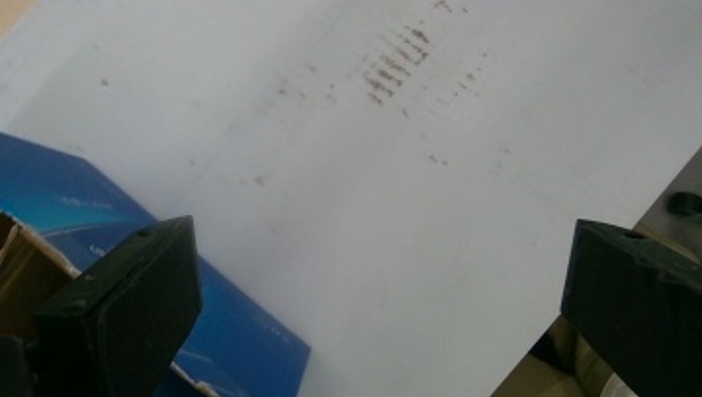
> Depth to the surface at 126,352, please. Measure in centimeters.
6.5 cm.
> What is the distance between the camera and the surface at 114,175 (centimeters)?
34.5 cm.
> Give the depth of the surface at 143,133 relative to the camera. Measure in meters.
0.348 m.
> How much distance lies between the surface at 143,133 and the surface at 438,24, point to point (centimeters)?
26.4 cm.
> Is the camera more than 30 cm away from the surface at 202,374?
No.
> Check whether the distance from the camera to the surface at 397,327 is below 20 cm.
No.
